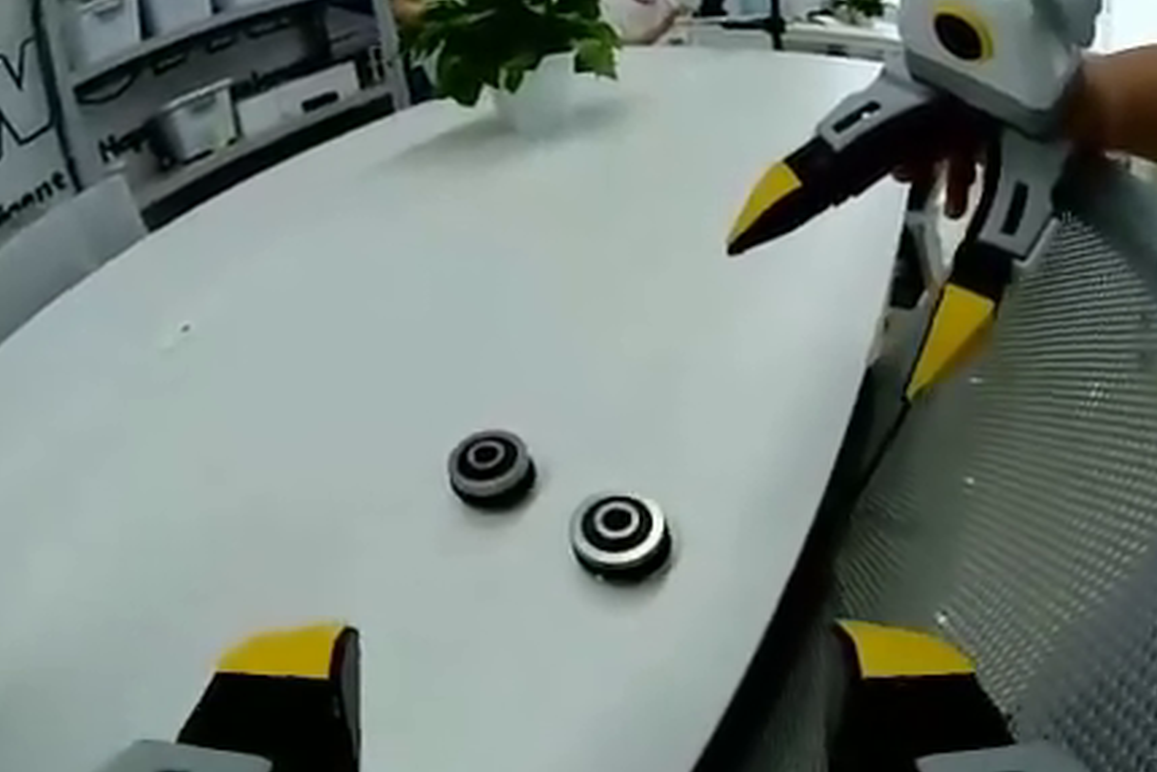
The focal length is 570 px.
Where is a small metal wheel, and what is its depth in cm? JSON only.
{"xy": [621, 538], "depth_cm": 23.5}
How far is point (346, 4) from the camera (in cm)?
220.2
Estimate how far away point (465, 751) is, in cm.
18.0
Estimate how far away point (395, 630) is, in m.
0.22
